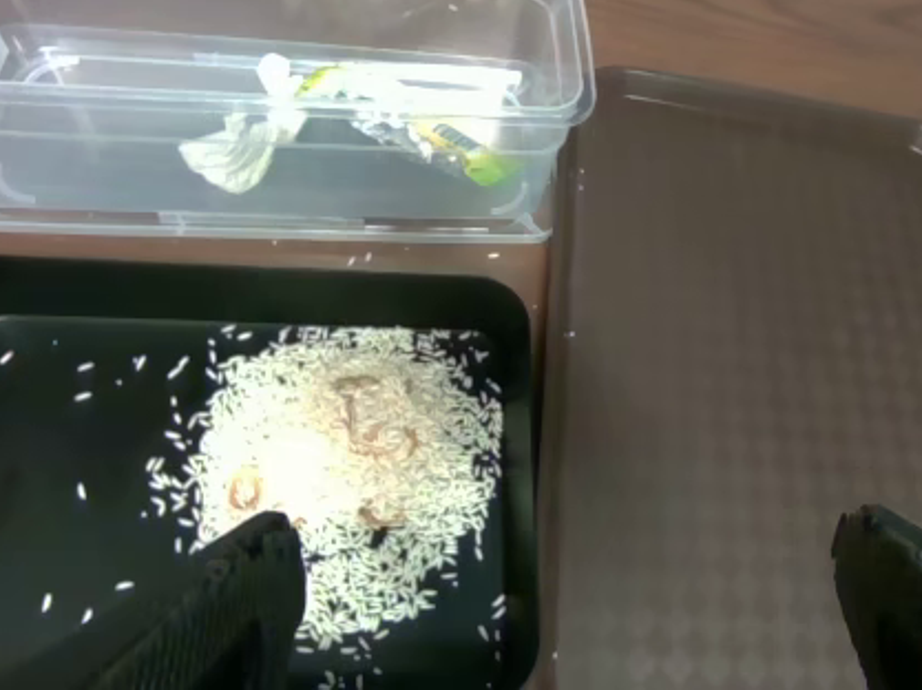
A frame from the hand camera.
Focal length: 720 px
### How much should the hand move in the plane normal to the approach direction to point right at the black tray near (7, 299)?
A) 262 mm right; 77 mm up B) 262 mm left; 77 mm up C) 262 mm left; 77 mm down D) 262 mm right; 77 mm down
C

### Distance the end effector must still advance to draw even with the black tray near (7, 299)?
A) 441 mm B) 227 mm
B

